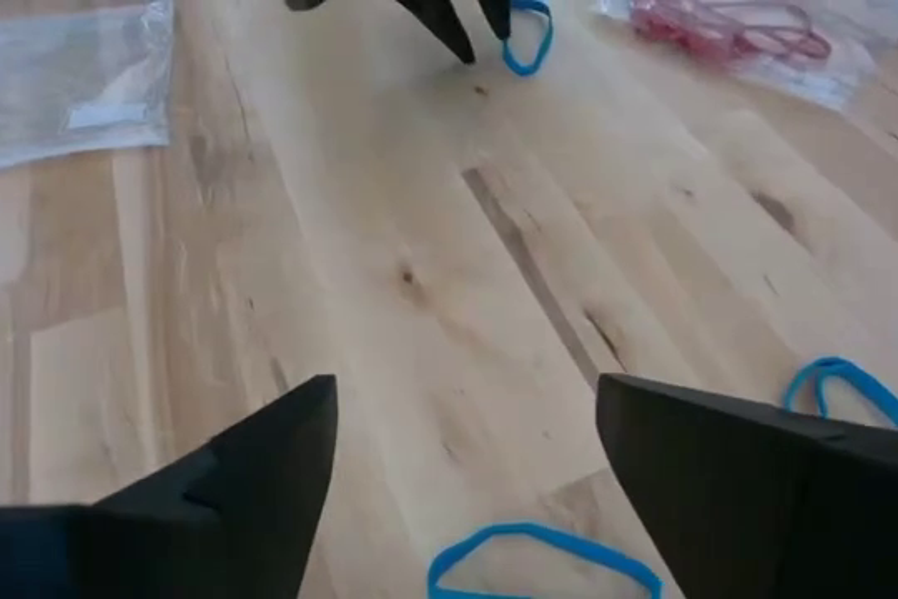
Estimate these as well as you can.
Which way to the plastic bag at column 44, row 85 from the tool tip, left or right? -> left
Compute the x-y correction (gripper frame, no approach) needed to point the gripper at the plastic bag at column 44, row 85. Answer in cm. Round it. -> 25 left and 7 up
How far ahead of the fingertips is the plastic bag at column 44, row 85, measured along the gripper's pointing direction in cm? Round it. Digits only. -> 27
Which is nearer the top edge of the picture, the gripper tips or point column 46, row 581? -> the gripper tips
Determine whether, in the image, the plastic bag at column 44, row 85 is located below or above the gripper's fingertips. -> above
